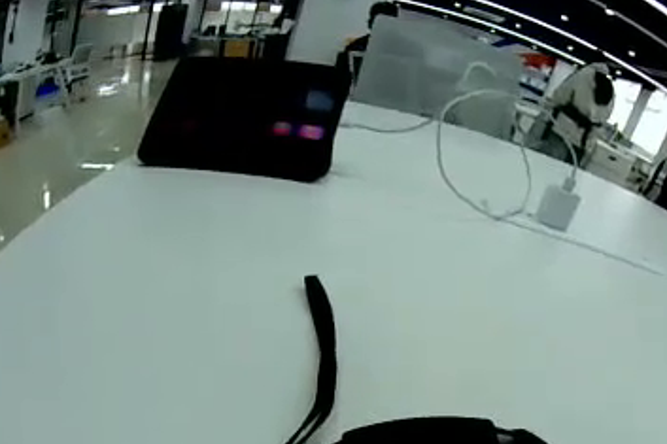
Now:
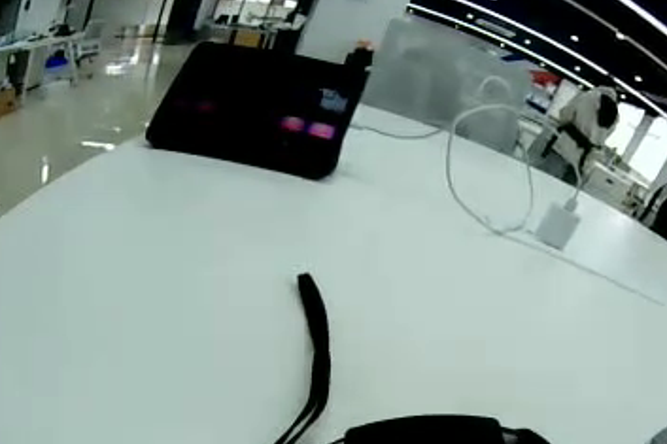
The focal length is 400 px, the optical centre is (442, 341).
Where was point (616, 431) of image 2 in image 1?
[627, 409]
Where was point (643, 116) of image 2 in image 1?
[640, 90]
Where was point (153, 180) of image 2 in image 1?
[151, 197]
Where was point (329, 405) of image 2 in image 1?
[336, 406]
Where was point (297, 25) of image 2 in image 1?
[285, 29]
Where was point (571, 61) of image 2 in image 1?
[563, 41]
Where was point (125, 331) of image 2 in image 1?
[129, 350]
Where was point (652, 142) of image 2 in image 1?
[652, 116]
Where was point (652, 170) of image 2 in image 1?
[654, 144]
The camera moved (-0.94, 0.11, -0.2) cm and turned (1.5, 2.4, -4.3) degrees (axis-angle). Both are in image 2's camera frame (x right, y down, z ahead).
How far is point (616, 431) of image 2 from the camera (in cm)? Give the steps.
Same point in image 1: (627, 409)
Lens distortion: too large to triangulate
Estimated depth ~ 26.1 cm
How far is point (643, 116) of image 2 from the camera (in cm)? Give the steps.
Same point in image 1: (640, 90)
Lens distortion: too large to triangulate
Estimated depth ~ 496.8 cm
